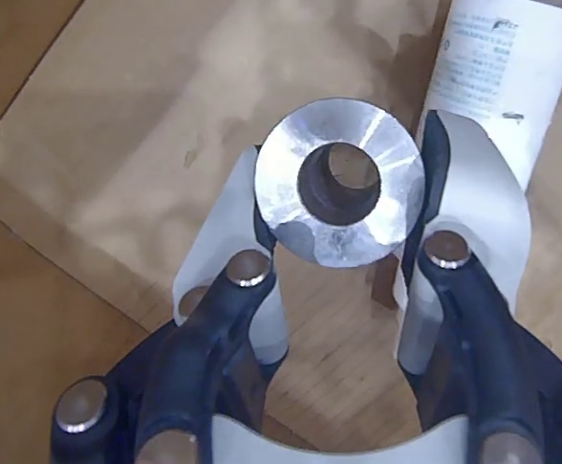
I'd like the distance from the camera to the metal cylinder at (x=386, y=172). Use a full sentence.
Seen from the camera, the metal cylinder at (x=386, y=172) lies at a depth of 98 mm.
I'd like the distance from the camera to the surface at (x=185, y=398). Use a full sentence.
Seen from the camera, the surface at (x=185, y=398) lies at a depth of 74 mm.
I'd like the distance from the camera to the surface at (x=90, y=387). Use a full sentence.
Seen from the camera, the surface at (x=90, y=387) lies at a depth of 81 mm.
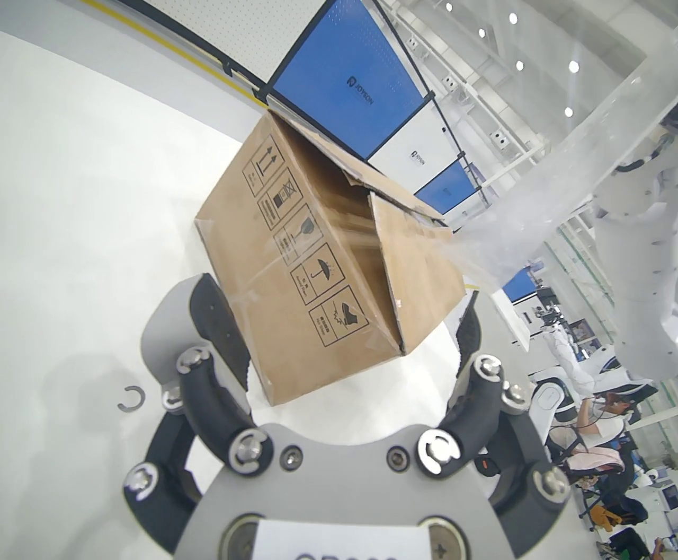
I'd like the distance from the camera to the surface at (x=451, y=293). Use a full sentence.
Seen from the camera, the surface at (x=451, y=293) lies at a depth of 335 mm.
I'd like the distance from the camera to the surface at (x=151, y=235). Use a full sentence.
Seen from the camera, the surface at (x=151, y=235) lies at a depth of 252 mm.
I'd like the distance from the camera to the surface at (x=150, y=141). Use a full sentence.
Seen from the camera, the surface at (x=150, y=141) lies at a depth of 307 mm.
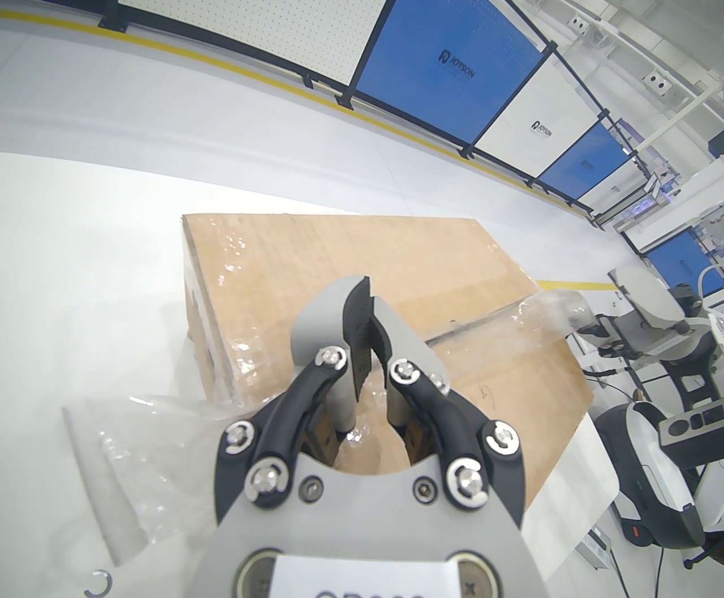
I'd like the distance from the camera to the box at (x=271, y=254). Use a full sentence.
Seen from the camera, the box at (x=271, y=254) lies at a depth of 161 mm.
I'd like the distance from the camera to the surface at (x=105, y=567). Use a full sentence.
Seen from the camera, the surface at (x=105, y=567) lies at a depth of 163 mm.
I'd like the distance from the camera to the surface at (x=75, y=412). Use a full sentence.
Seen from the camera, the surface at (x=75, y=412) lies at a depth of 197 mm.
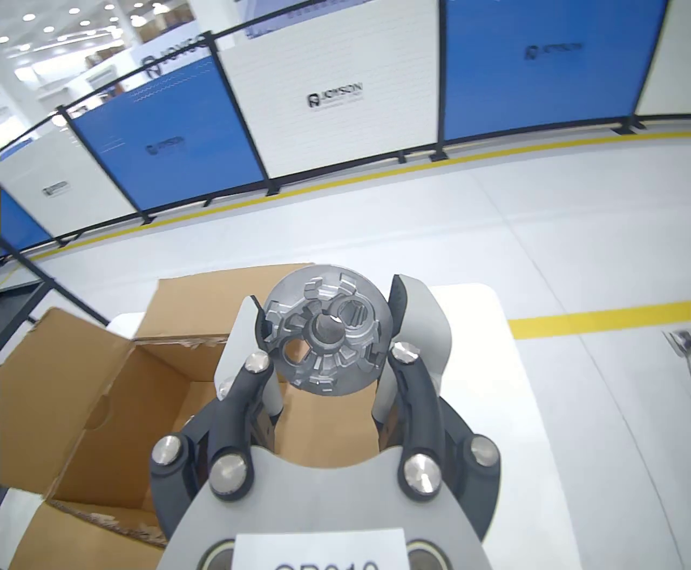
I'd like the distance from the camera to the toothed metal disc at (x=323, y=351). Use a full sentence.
Seen from the camera, the toothed metal disc at (x=323, y=351) lies at a depth of 111 mm.
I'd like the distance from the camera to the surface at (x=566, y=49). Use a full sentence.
Seen from the camera, the surface at (x=566, y=49) lies at a depth of 1557 mm.
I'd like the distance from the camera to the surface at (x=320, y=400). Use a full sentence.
Seen from the camera, the surface at (x=320, y=400) lies at a depth of 434 mm.
